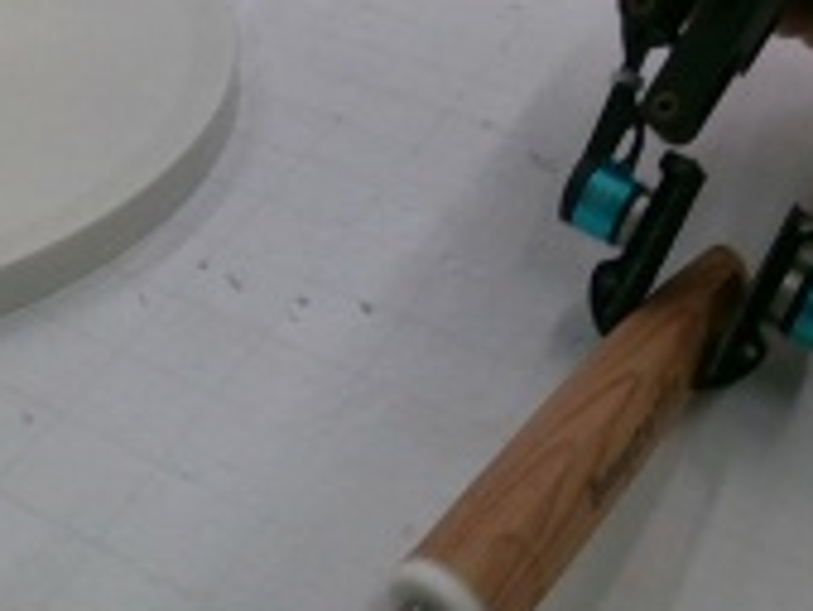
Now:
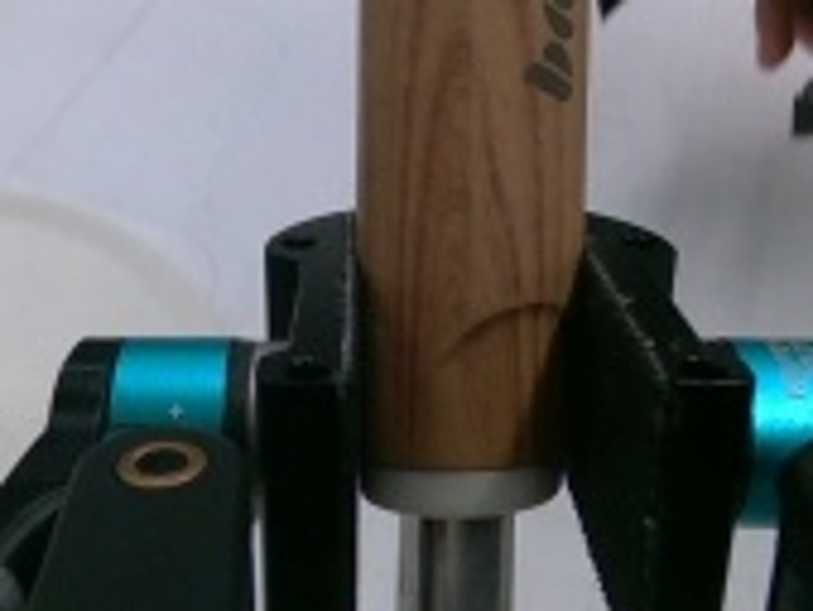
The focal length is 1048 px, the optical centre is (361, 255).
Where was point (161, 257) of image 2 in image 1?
out of view
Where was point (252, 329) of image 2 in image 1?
[273, 31]
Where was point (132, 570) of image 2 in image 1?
on the gripper
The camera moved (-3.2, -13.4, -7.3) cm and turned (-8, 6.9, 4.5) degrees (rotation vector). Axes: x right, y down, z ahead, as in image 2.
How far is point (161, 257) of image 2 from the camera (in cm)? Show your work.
Same point in image 1: out of view, so can't triangulate
Depth: about 37.8 cm
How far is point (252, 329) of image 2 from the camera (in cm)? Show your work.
Same point in image 1: (273, 31)
Lens distortion: small
Without the rotation = (273, 31) rotated by (8, -6.9, -4.5) degrees = (113, -120)
Shift in y = -120 - 329 = -449 px
Pixels from centre = -120 - 255 = -375 px
Depth = (focal length * move down - pixels from centre * move ahead) / shift = (1048 * (-13.4) - (-375) * (-7.3)) / (-449) = (-14043.2 - 2737.5) / (-449) = -16780.7 / (-449) = 37.4 cm
